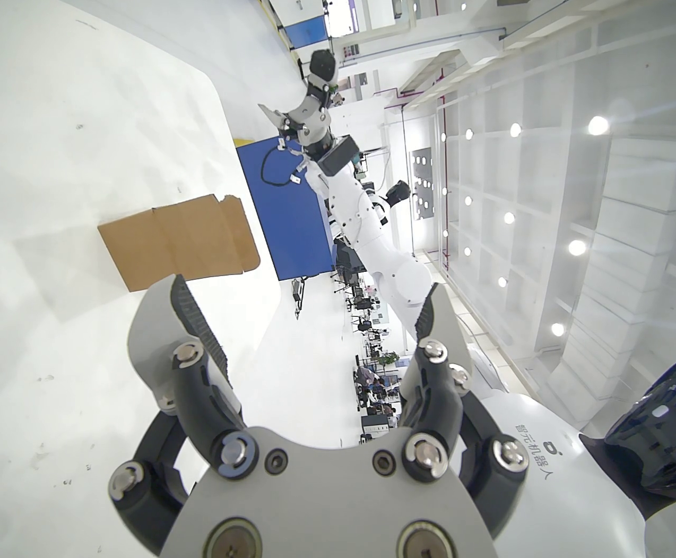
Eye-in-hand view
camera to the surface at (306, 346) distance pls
Estimated at 357.8 cm.
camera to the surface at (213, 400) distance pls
Estimated at 6.8 cm.
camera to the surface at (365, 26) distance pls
Estimated at 494.4 cm.
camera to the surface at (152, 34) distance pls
Estimated at 142.3 cm.
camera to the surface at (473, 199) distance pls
Estimated at 607.4 cm.
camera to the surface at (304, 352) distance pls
Estimated at 344.8 cm.
